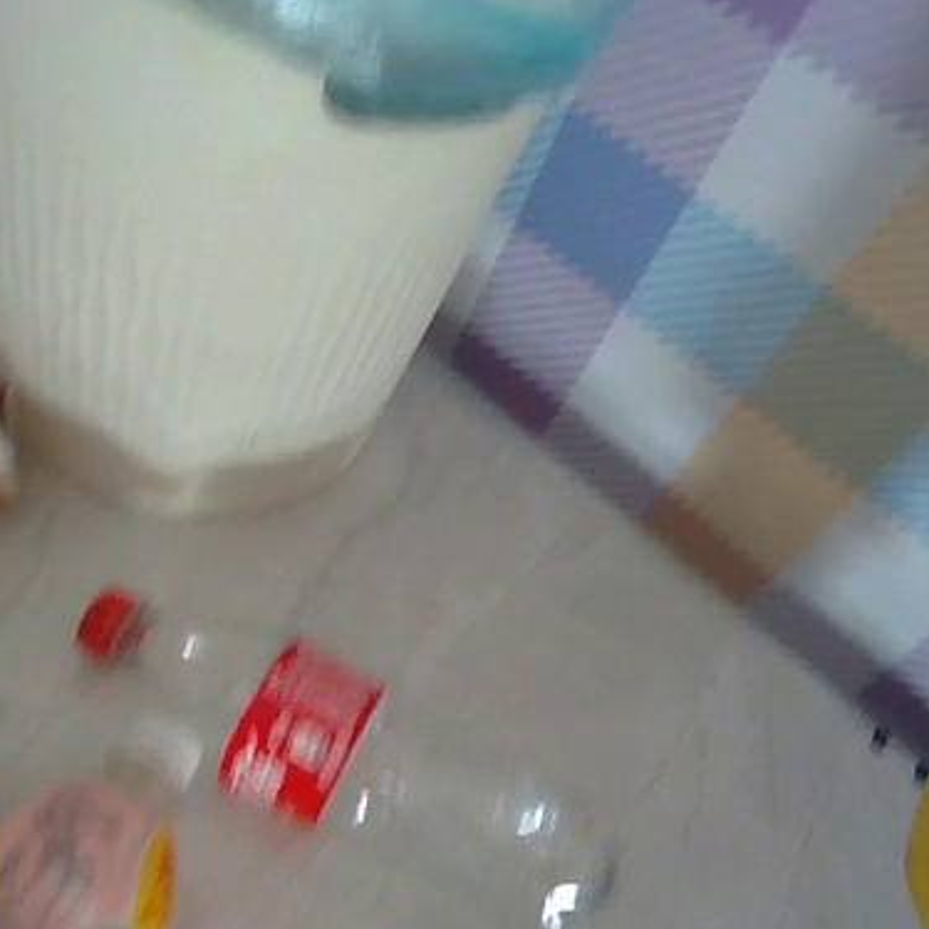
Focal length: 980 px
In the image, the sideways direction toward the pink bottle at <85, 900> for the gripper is left.
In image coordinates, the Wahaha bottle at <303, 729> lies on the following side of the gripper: left.
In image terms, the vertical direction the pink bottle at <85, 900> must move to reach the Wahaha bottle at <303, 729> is up.
